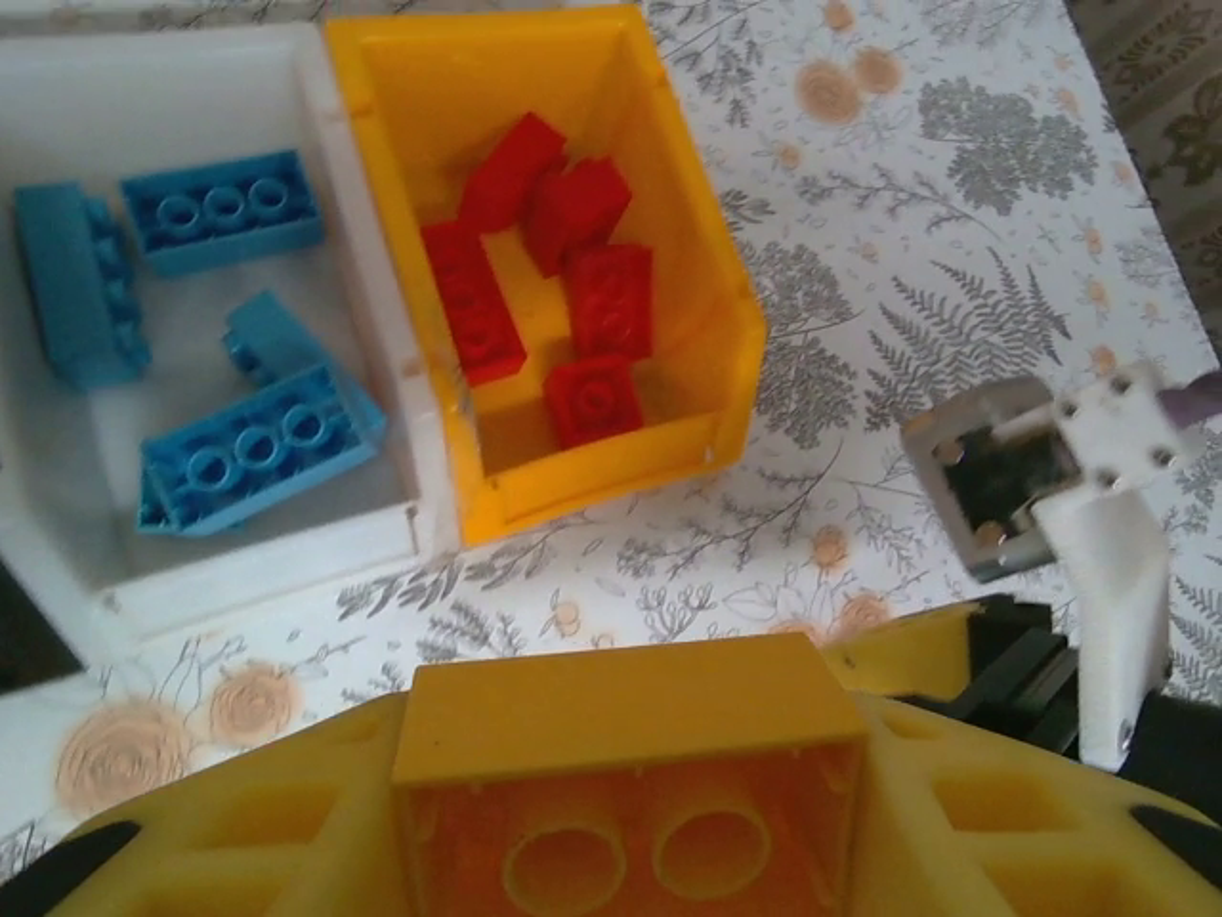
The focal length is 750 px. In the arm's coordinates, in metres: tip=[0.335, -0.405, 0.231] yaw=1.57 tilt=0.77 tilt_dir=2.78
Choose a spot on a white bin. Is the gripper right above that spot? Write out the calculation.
White bin: pixel (107, 109)
Spot straight below the gripper: (631, 732)
Offset right in the picture ~ -0.125 m
Offset up in the picture ~ 0.182 m
Picture right, in the arm's axes = (cos(yaw), sin(yaw)) = (cos(1.57), sin(1.57)) = (0.001, 1.000)
Picture up, in the arm's axes = (-sin(yaw), cos(yaw)) = (-1.000, 0.001)
Move = offset right * picture right + offset up * picture up = -0.125 * (0.001, 1.000) + 0.182 * (-1.000, 0.001) = (-0.182, -0.125) m
New position = tip + move = (0.335, -0.405) + (-0.182, -0.125) = (0.153, -0.530) m
Distance to move = sqrt((-0.182)**2 + (-0.125)**2) = 0.221 m
Lined up (within 0.02 m)? 0.221 >= 0.02, so no
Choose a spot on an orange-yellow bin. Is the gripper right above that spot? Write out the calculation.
Orange-yellow bin: pixel (434, 86)
Spot straight below the gripper: (631, 732)
Offset right in the picture ~ -0.024 m
Offset up in the picture ~ 0.213 m
Picture right, in the arm's axes = (cos(yaw), sin(yaw)) = (cos(1.57), sin(1.57)) = (0.001, 1.000)
Picture up, in the arm's axes = (-sin(yaw), cos(yaw)) = (-1.000, 0.001)
Move = offset right * picture right + offset up * picture up = -0.024 * (0.001, 1.000) + 0.213 * (-1.000, 0.001) = (-0.213, -0.024) m
New position = tip + move = (0.335, -0.405) + (-0.213, -0.024) = (0.122, -0.429) m
Distance to move = sqrt((-0.213)**2 + (-0.024)**2) = 0.214 m
Lined up (within 0.02 m)? 0.214 >= 0.02, so no
